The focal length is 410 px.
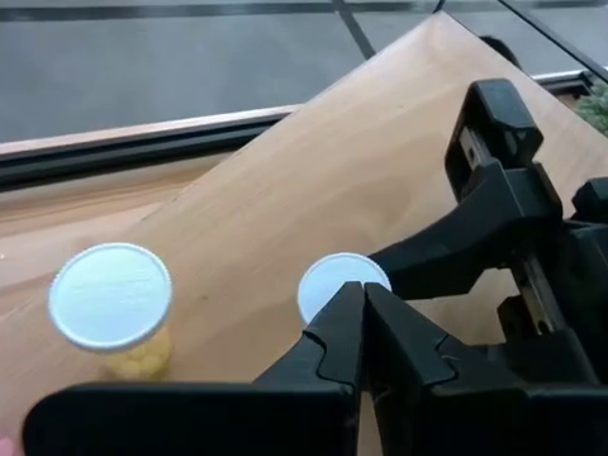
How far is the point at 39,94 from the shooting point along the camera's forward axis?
4.521 ft

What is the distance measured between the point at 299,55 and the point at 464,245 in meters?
1.769

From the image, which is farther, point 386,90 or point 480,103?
point 386,90

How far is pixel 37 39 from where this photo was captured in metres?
1.476

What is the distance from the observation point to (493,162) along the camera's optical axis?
143mm

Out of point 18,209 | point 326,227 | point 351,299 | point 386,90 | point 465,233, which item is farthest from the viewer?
point 18,209

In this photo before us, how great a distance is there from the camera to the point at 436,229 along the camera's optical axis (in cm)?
14.6

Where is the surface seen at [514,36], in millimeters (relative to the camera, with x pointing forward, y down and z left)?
(2224, -1081, -1188)

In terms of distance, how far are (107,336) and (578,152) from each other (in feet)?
0.980

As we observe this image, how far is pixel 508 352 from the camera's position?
13.7 centimetres

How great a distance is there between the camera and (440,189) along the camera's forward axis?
22.4 centimetres

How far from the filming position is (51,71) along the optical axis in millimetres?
1428

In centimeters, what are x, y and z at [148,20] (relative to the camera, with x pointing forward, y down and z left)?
(163.8, -80.7, 60.1)

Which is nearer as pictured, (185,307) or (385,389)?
(385,389)

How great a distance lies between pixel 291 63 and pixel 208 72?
34.8cm

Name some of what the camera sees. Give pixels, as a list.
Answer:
- white cap (336, 281)

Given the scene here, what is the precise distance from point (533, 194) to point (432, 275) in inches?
1.76

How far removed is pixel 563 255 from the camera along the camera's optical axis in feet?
0.422
